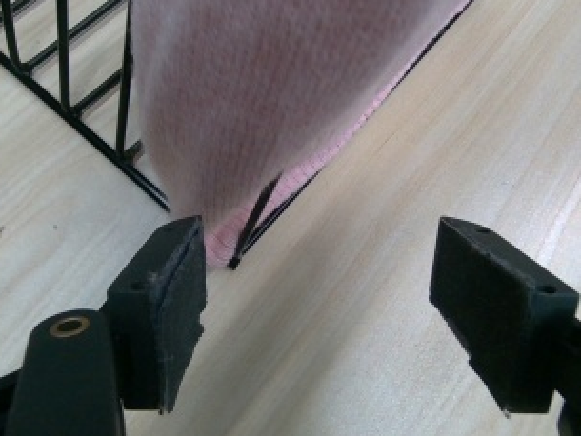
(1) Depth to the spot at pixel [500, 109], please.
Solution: roughly 197 millimetres
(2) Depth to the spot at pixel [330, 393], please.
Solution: roughly 154 millimetres
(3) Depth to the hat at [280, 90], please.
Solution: roughly 67 millimetres
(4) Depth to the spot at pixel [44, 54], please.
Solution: roughly 183 millimetres
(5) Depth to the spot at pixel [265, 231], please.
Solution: roughly 170 millimetres
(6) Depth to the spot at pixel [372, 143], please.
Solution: roughly 186 millimetres
